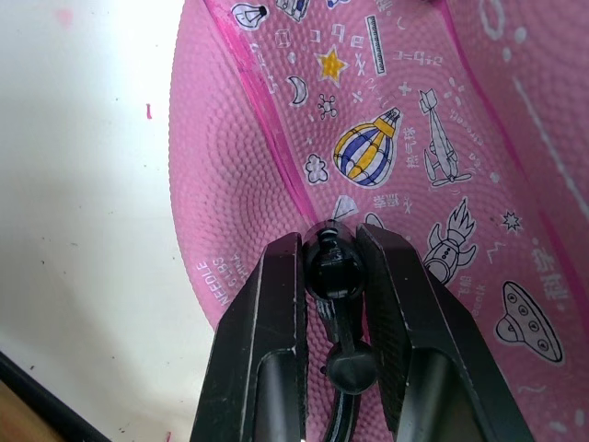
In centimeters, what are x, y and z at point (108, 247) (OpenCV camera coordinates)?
(-7.6, 1.1, 14.7)

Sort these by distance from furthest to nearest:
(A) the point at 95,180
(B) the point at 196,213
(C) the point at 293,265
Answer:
(A) the point at 95,180 → (B) the point at 196,213 → (C) the point at 293,265

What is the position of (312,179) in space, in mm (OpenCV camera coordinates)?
(5, -11, 100)

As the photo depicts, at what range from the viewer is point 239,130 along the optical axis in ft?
0.293

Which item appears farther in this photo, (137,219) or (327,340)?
(137,219)

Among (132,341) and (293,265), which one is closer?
(293,265)

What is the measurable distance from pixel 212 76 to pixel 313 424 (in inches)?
3.79

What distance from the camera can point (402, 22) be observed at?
9.7 centimetres

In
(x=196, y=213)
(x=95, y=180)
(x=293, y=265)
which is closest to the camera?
(x=293, y=265)

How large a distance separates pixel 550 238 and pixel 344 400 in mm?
65

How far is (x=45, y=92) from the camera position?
5.55 inches

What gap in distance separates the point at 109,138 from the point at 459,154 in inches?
5.19

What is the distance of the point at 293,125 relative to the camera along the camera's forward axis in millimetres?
93

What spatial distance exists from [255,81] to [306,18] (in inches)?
0.78

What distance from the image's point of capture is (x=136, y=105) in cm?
15.1

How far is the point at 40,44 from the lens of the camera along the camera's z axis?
0.462ft

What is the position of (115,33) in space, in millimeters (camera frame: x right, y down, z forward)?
(-75, -78, 149)

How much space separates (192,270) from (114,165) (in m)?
0.067

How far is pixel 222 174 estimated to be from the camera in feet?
0.304

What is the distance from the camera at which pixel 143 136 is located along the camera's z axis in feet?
0.497

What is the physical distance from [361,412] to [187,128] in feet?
0.301

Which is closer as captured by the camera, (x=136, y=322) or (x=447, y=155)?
(x=447, y=155)

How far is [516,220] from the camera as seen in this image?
0.095m
